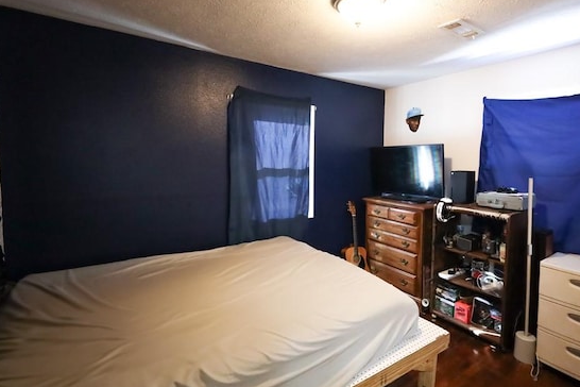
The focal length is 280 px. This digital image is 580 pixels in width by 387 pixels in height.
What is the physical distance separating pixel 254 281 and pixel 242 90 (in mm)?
1637

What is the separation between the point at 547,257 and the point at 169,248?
2.87 meters

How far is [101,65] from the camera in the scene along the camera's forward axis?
79.1 inches

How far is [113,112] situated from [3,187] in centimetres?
78

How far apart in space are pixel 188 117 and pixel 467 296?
111 inches

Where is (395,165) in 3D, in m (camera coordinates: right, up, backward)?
(1.12, 0.30, -2.94)

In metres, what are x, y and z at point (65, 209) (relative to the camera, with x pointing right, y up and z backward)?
(-1.53, -0.11, -2.00)

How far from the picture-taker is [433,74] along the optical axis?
9.18ft

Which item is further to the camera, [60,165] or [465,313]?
[465,313]

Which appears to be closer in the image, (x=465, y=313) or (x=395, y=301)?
(x=395, y=301)

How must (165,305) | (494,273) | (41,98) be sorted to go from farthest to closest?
(494,273) > (41,98) > (165,305)

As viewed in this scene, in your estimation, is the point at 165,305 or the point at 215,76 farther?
the point at 215,76

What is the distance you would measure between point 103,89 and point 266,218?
5.33ft

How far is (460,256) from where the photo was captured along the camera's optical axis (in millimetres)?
2664

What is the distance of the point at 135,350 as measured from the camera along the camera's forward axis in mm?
1159

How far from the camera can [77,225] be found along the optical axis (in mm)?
2041

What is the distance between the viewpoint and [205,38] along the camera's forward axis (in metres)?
2.07

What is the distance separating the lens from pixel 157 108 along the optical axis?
222cm

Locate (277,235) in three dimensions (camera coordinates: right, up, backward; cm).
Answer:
(-12, -41, -283)

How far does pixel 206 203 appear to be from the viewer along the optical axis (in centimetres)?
250

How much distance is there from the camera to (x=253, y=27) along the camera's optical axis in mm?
1857

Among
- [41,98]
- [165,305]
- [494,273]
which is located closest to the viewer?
[165,305]

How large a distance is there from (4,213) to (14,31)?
1.13 meters
